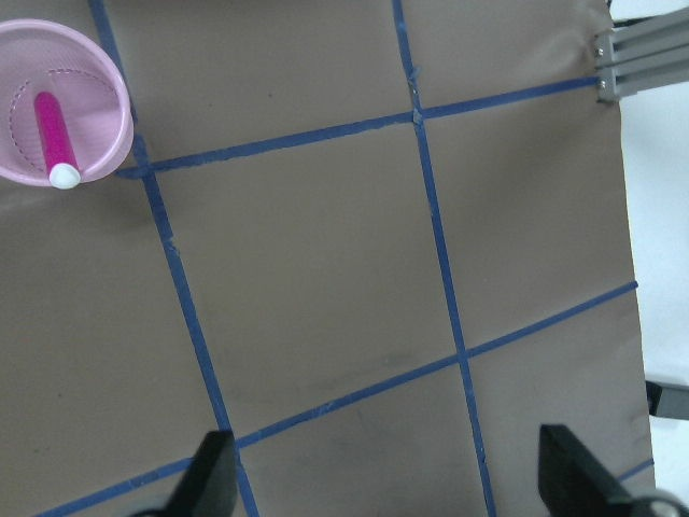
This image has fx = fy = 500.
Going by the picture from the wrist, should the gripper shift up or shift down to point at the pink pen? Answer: Up
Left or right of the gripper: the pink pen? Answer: Left
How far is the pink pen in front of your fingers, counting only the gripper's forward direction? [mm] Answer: Approximately 127 millimetres
